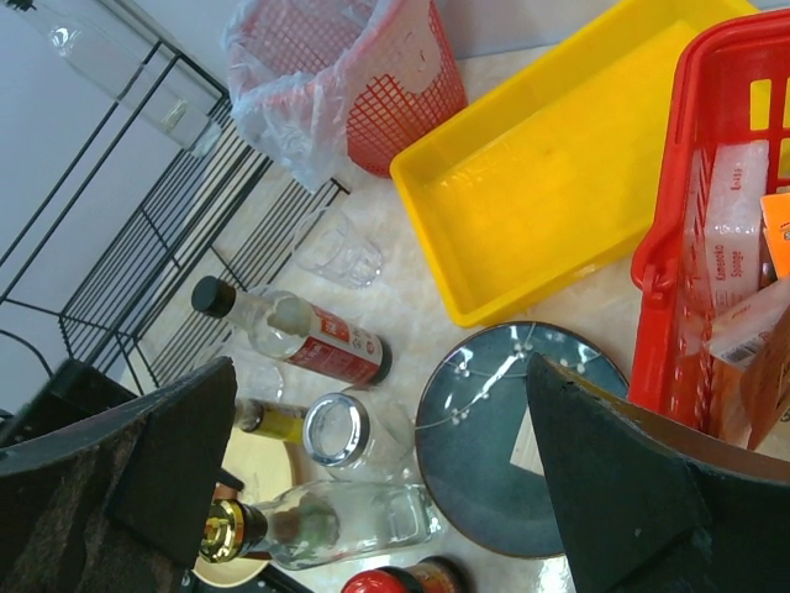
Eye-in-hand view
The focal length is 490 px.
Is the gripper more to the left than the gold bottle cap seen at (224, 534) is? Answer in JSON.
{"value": false}
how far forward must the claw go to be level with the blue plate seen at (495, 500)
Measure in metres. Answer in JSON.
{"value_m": 0.065}
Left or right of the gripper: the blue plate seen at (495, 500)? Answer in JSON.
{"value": "right"}
